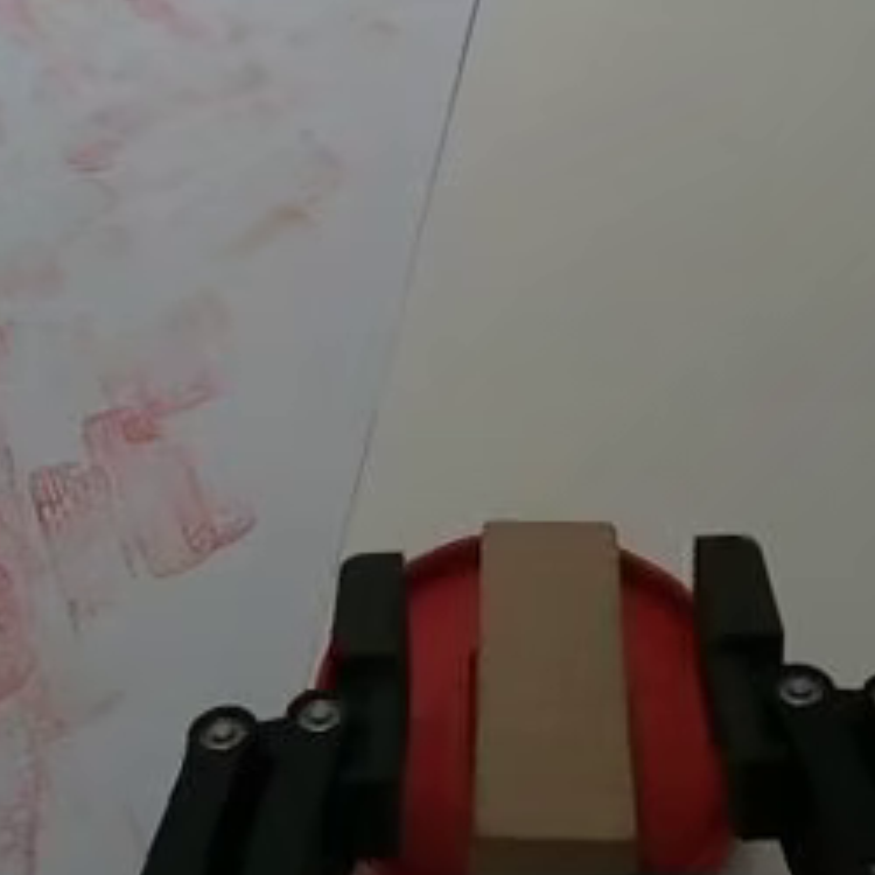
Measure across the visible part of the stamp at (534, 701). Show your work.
Physical size ≈ 1.6 cm
Edge pixels: (477, 701), (628, 701)
Size in pixels = 628 − 477 = 151 px
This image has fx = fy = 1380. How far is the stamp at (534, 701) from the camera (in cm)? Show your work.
Distance = focal length × physical size / size in pixels = 1380 × 1.6 / 151 = 14.6 cm
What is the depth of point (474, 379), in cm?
25.8
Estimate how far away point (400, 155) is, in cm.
31.1
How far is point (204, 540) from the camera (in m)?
0.226
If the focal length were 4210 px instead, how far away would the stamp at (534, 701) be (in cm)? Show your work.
Distance = focal length × physical size / size in pixels = 4210 × 1.6 / 151 = 44.6 cm
